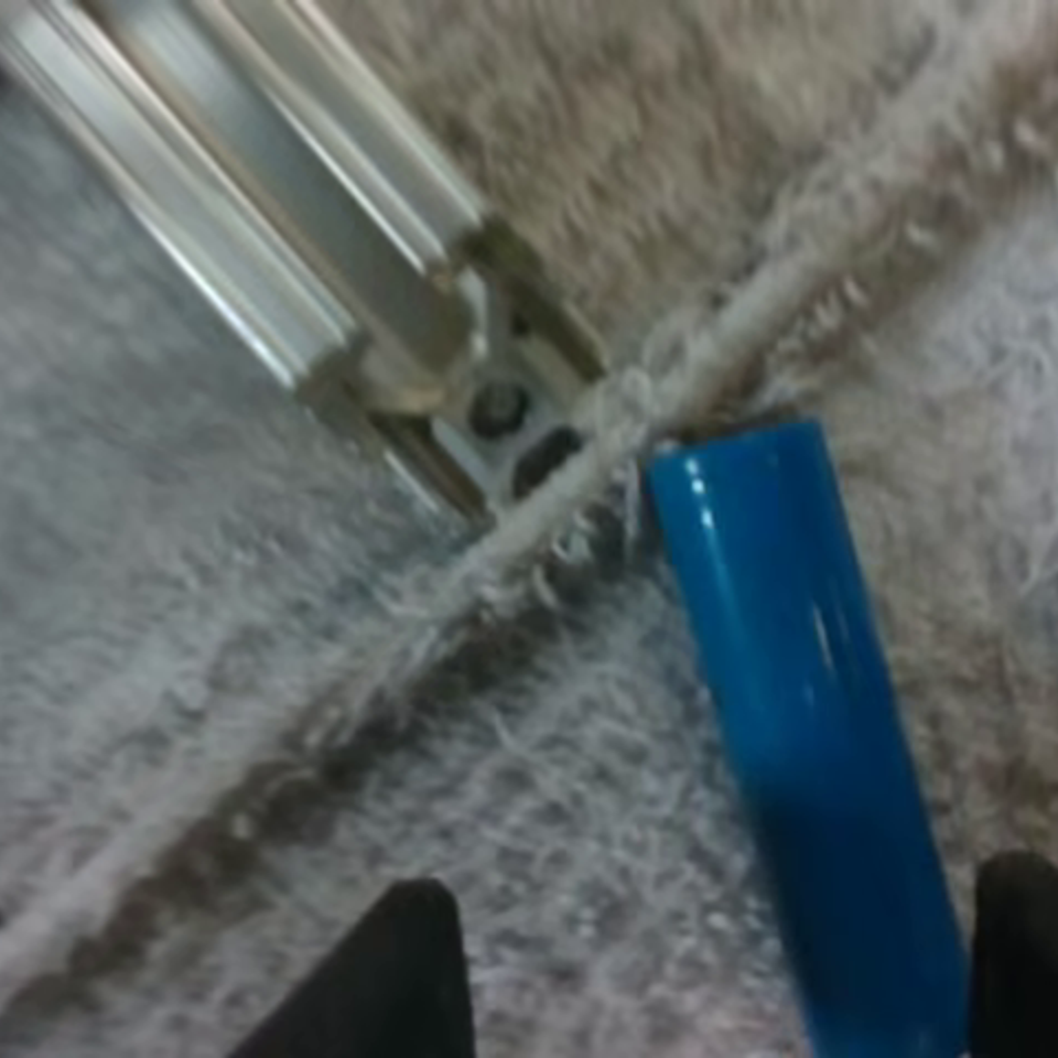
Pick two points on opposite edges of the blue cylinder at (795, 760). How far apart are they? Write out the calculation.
True span ≈ 1.6 cm
Opposite edges: (737, 776), (899, 732)
Span in the image = √((899 − 737)² + (776 − 732)²) = 168 px
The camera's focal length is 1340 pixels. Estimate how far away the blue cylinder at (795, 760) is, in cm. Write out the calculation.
Depth = focal length × true span ÷ span in the image = 1340 × 1.6 ÷ 168 = 12.8 cm
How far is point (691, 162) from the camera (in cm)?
13.1
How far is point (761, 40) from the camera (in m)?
0.13
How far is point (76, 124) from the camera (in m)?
0.12
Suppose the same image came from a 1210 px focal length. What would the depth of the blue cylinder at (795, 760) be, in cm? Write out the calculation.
Depth = focal length × true span ÷ span in the image = 1210 × 1.6 ÷ 168 = 11.5 cm
